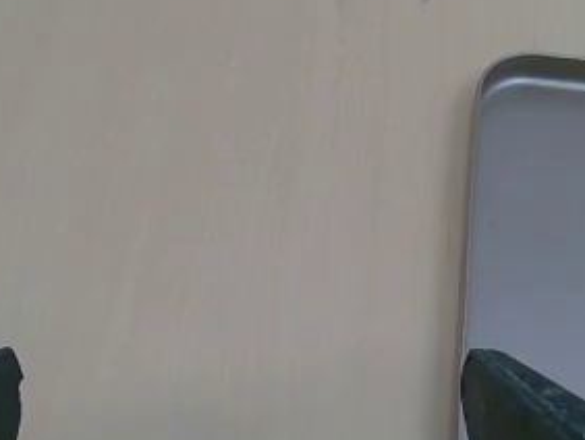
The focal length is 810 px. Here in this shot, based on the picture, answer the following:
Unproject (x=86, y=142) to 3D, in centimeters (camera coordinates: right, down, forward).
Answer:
(-7.4, -2.8, 29.3)

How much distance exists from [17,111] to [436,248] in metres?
0.161

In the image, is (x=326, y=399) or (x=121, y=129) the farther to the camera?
(x=121, y=129)

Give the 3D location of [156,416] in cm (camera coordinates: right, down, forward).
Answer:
(-4.0, 5.7, 23.2)

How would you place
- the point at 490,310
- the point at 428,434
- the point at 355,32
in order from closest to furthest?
1. the point at 428,434
2. the point at 490,310
3. the point at 355,32

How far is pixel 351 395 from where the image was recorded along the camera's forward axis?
0.236 meters

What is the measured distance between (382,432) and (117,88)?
6.46 inches

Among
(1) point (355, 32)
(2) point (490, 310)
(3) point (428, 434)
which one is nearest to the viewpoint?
(3) point (428, 434)

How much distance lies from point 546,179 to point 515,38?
7.1 centimetres

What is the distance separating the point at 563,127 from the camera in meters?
0.299

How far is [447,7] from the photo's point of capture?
337 mm

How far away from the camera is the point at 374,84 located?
0.311 m

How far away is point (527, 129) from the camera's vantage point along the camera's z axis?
29.8 cm

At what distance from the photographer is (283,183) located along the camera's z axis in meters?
0.283

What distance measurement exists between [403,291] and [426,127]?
0.232 feet

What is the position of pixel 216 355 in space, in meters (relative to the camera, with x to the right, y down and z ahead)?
(-0.023, 0.041, 0.243)

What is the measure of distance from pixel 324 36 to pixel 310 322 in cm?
12.8

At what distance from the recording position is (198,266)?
262 mm

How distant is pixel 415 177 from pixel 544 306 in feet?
0.207

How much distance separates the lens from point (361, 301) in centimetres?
25.5

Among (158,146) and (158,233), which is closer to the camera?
(158,233)

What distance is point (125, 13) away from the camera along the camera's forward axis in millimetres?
333

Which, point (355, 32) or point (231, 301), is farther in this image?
point (355, 32)
